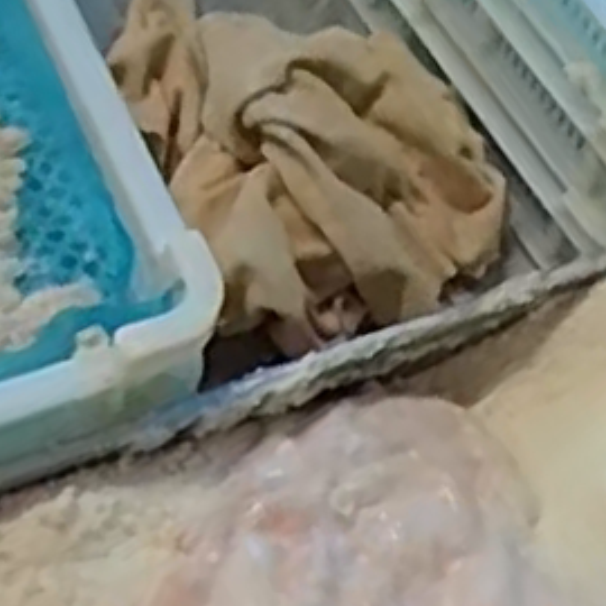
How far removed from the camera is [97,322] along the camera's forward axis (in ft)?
1.746

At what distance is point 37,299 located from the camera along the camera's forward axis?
568mm

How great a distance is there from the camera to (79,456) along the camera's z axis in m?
0.534

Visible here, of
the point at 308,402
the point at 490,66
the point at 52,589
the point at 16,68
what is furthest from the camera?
the point at 490,66

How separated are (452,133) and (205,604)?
0.306 metres

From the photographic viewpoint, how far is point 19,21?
25.85 inches

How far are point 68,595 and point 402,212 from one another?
0.263m

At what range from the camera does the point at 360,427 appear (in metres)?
0.578

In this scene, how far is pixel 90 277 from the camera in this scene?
58.7cm

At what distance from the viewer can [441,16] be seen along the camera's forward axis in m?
0.730

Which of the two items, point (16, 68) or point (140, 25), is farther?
point (140, 25)

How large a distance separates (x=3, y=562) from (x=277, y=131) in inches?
9.35

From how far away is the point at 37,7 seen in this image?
2.135ft

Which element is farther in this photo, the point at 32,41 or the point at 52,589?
the point at 32,41

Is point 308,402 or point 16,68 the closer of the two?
point 308,402

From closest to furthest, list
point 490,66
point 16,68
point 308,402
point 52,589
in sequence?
point 52,589, point 308,402, point 16,68, point 490,66

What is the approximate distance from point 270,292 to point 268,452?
0.269 feet

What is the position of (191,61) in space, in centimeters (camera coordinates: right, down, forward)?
(-5.8, -12.7, 70.2)

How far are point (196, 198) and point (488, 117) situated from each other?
174mm

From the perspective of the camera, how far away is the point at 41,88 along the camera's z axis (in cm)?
63.1

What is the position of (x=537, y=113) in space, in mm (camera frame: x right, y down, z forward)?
(119, -96, 681)

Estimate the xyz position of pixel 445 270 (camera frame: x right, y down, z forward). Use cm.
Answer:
(7.2, -1.7, 68.9)

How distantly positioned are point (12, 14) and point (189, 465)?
0.254m
